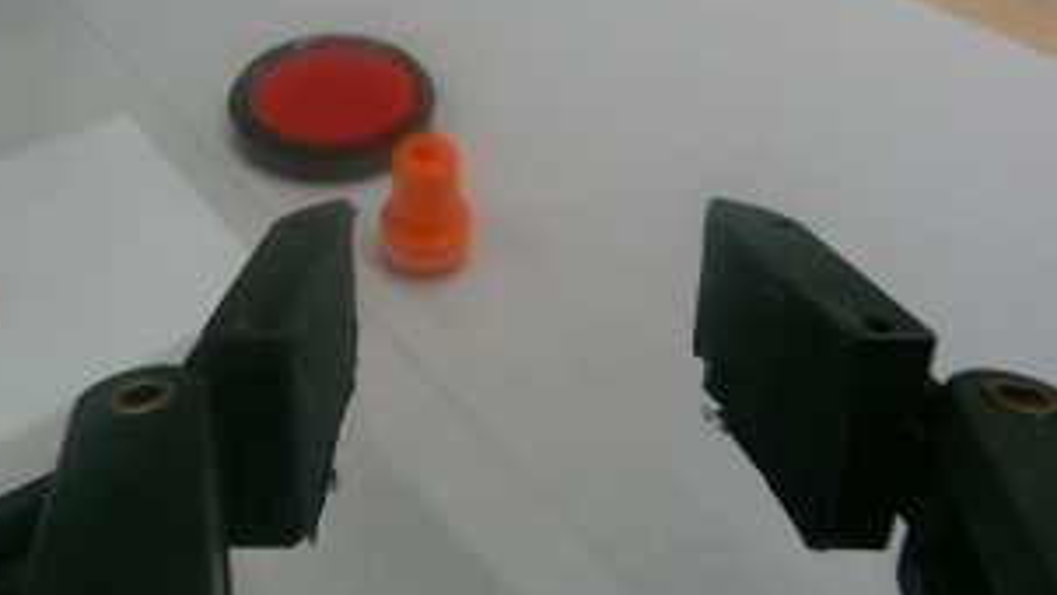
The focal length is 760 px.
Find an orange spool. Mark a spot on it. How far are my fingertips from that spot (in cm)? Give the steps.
Where the fingertips would meet: at (520, 274), depth ≈ 11.2 cm
Orange spool: at (428, 215), depth ≈ 20.5 cm
Forward = object depth - fingertip depth = 20.5 - 11.2 = 9.3 cm
Right of the fingertips ≈ -1.7 cm
Down from the fingertips ≈ -0.9 cm
Distance = √(forward² + right² + down²) = √(9.3² + (-1.7)² + (-0.9)²) = 9.5 cm
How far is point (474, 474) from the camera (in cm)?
17.5
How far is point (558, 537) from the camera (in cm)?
16.5
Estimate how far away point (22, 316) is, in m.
0.202
